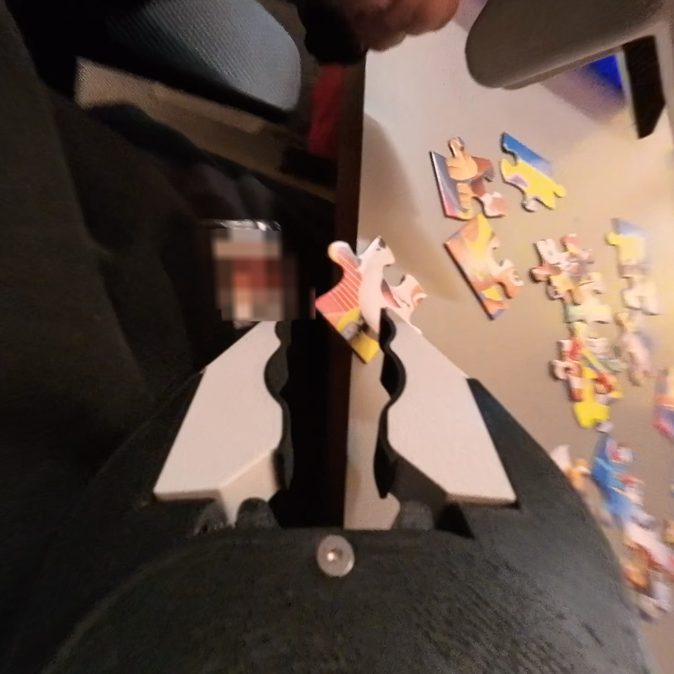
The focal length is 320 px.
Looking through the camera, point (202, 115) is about 74.5 centimeters away.
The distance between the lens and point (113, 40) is 17.4 centimeters.
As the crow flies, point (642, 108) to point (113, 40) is 26.7 centimeters.
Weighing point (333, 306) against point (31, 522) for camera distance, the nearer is point (31, 522).
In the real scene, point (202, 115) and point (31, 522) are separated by 90.8 centimeters, point to point.
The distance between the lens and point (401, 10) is 11.8 centimeters.
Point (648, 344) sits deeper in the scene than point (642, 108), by 15.2 centimeters.
